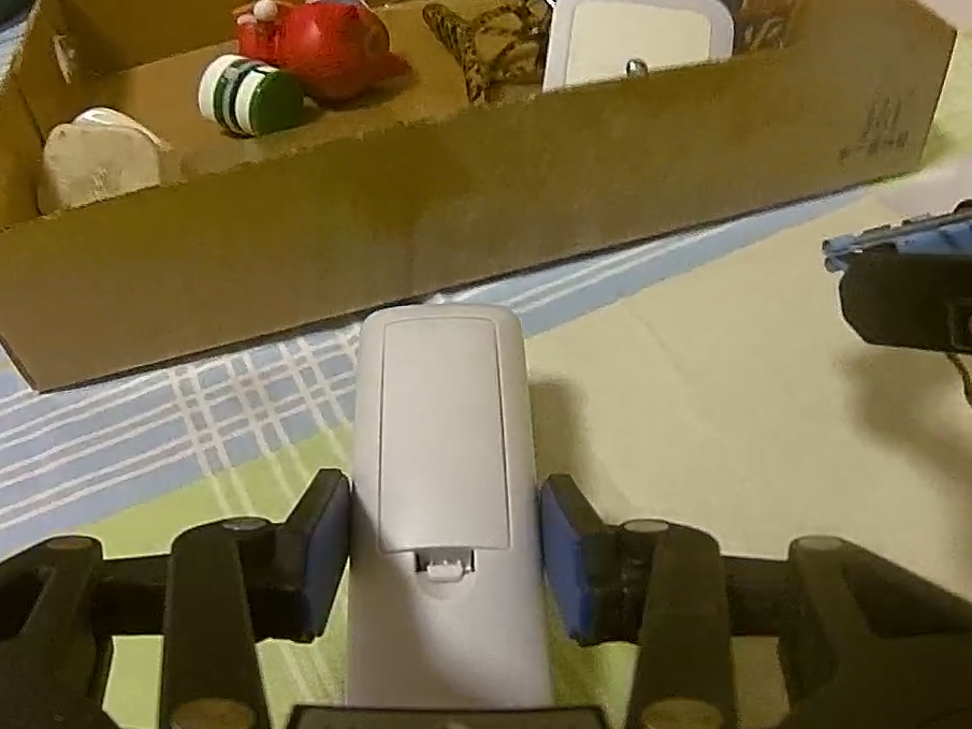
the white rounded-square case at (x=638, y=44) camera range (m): 0.260
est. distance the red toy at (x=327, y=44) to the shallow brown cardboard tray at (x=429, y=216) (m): 0.116
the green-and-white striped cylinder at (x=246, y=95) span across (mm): 32
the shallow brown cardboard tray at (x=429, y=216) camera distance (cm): 22.5
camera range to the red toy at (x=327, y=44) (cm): 30.2
